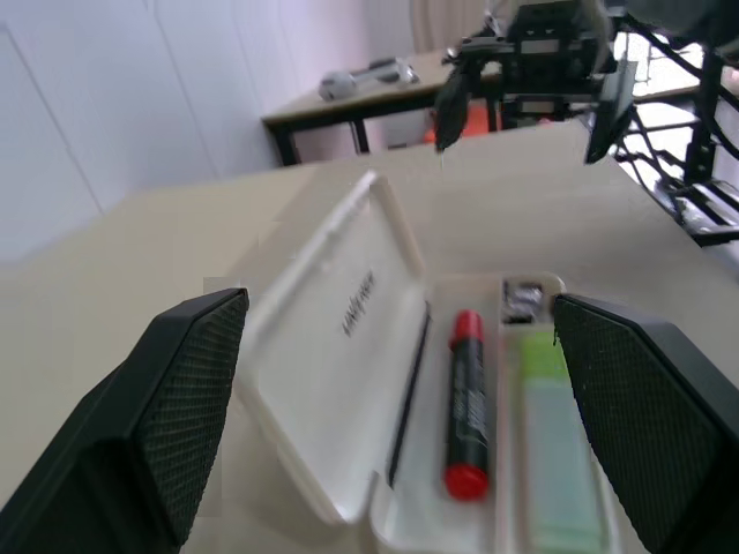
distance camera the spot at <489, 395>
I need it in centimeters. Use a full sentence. The spot at <489, 395> sits 22.8cm from the camera.
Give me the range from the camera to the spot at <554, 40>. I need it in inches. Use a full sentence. Looking through the camera, the spot at <554, 40> is about 10.2in away.
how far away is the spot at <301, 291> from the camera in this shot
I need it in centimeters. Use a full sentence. From where the picture was taken, the spot at <301, 291> is about 19.0cm away.
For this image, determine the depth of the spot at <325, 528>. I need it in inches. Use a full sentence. The distance from the camera to the spot at <325, 528> is 7.1in.
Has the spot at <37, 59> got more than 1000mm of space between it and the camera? no
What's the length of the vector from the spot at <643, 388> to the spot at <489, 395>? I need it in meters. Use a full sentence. A string stretched from the spot at <643, 388> to the spot at <489, 395> would measure 0.164m.
